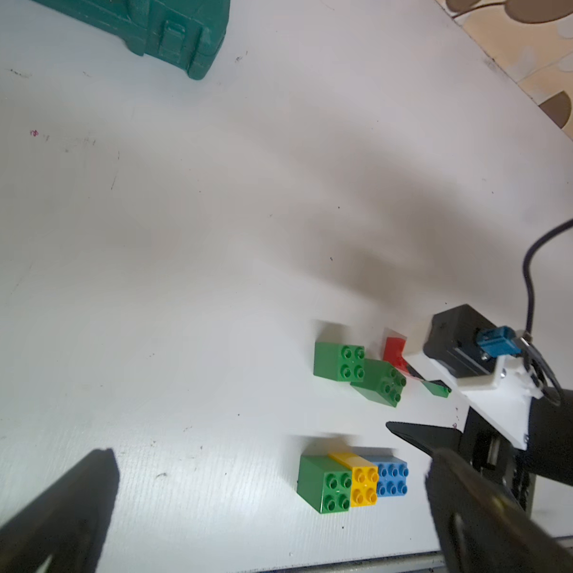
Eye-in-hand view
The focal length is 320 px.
Is the small green brick located at <323, 486> to the gripper's left or to its right?
right
What's the sideways correction so the jaws line up with the yellow brick located at <364, 470>? Answer in m.
right: 0.08
up or down in the picture so the gripper points at the yellow brick located at <364, 470>
down
Robot, how far forward along the tool axis is the yellow brick located at <364, 470> from your fingertips? Answer in m. Number only.
0.13
